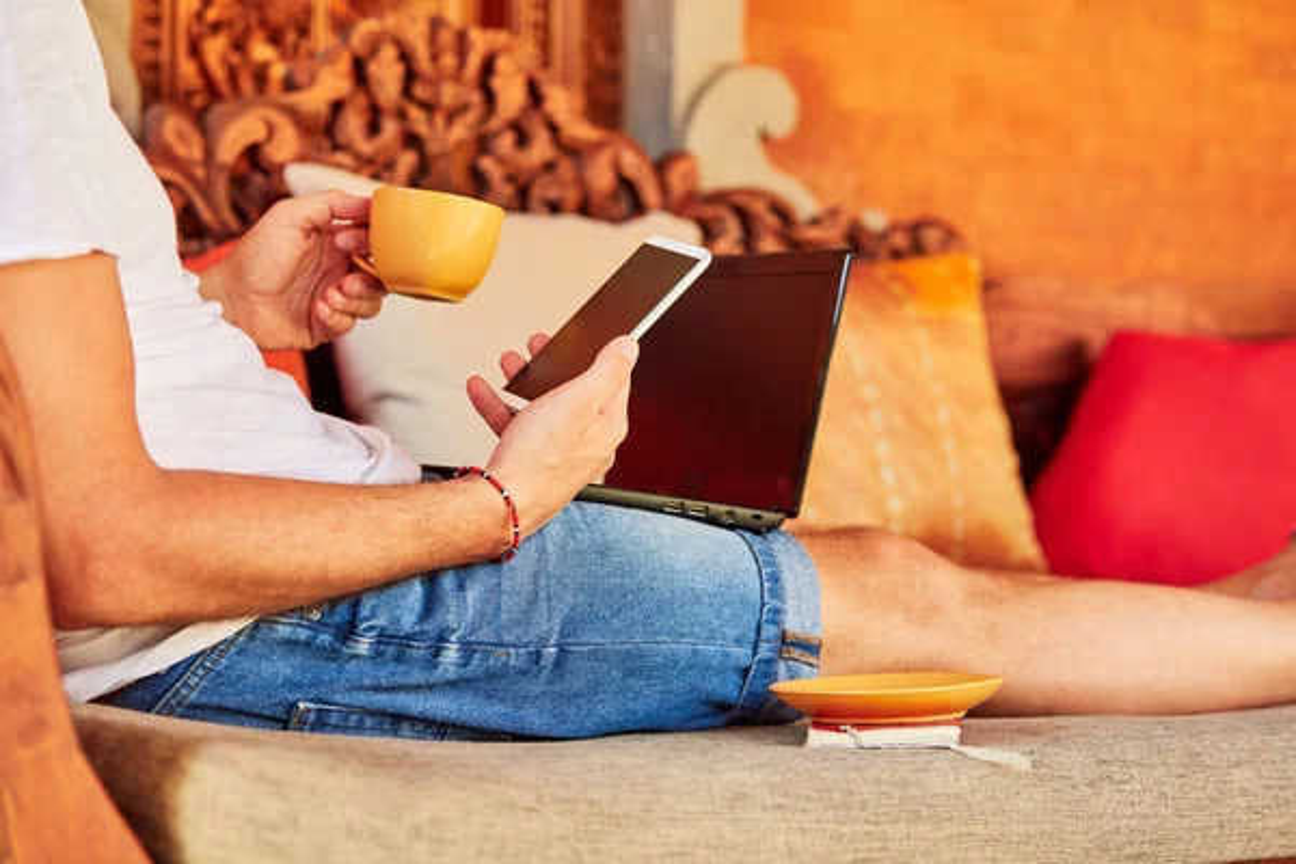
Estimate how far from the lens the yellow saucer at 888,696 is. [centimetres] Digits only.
145.0
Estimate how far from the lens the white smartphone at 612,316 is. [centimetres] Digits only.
157.9
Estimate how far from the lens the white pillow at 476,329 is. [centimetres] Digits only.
198.9
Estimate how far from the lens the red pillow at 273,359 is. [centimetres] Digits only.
189.1
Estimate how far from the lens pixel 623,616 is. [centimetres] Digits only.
151.7
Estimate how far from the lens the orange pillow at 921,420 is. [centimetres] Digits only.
225.4
